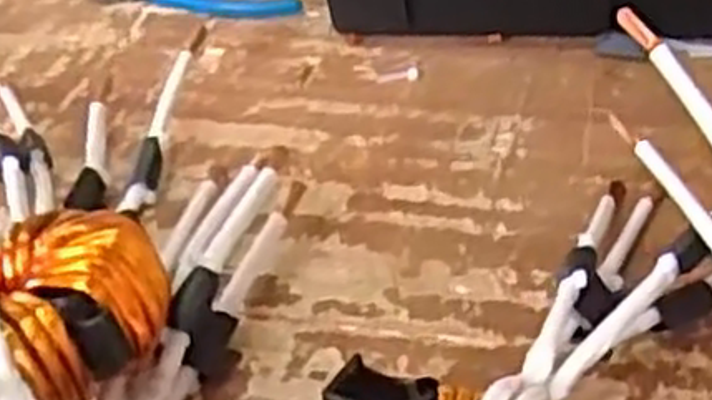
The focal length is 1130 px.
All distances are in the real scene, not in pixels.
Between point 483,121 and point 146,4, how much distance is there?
259 mm

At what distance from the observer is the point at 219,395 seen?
49.6cm

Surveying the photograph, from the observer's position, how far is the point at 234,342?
514mm

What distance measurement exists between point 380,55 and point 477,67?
0.06m

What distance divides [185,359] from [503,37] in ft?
1.00

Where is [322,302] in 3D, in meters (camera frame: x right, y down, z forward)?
(-0.014, 0.048, 0.530)

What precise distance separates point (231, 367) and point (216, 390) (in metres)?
0.01

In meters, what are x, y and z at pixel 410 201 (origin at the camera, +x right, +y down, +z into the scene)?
(0.029, 0.001, 0.581)

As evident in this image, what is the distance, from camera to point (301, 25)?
72.9 cm

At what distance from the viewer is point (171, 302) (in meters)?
0.48

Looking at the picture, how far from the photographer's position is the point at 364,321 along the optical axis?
51.8 cm

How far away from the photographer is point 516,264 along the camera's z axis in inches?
21.12

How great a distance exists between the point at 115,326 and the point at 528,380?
15.5 centimetres

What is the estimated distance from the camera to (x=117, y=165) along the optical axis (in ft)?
2.08

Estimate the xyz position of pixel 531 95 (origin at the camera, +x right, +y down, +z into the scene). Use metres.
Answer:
(0.101, -0.060, 0.642)

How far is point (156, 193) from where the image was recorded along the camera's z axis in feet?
1.98

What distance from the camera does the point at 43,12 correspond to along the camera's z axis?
2.535ft
